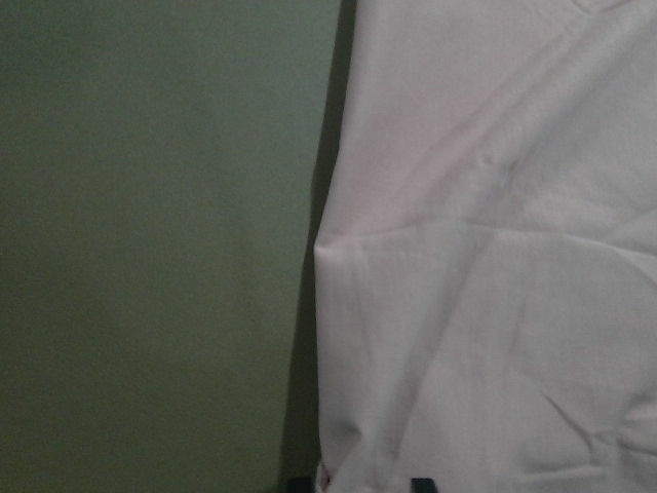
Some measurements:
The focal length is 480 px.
Say how much deeper point (503,134) sits than point (222,143). Report lengths in millimeters. Return JSON.
Answer:
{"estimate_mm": 30}
Could you estimate how far point (330,372) is from the camera? Report lengths in millimeters. Return JSON.
Answer:
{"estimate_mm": 166}
Please give distance of point (577,471) from point (222,143). Report lengths in millimeters. Return JSON.
Answer:
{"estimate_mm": 189}
quick q: point (577,471) under 100 mm from the cam? Return JSON.
Answer:
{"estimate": false}
